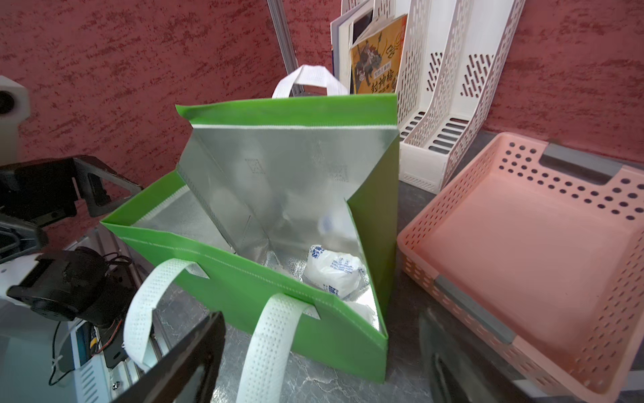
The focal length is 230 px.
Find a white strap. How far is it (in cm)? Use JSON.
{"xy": [271, 340], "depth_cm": 13.3}
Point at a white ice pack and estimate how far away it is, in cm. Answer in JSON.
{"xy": [332, 270], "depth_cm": 34.6}
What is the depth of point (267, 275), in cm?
14.8
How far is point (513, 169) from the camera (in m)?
0.402
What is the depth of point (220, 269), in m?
0.177
